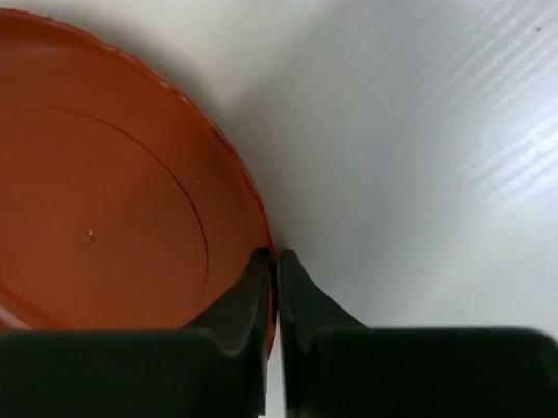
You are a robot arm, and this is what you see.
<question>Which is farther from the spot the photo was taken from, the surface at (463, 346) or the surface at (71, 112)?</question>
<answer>the surface at (71, 112)</answer>
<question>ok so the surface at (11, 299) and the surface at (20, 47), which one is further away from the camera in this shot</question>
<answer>the surface at (11, 299)</answer>
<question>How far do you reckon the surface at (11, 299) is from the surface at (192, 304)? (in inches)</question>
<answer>3.5 inches</answer>
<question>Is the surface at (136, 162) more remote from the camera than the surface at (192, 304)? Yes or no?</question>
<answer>no</answer>
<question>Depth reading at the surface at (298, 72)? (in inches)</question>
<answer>4.6 inches</answer>
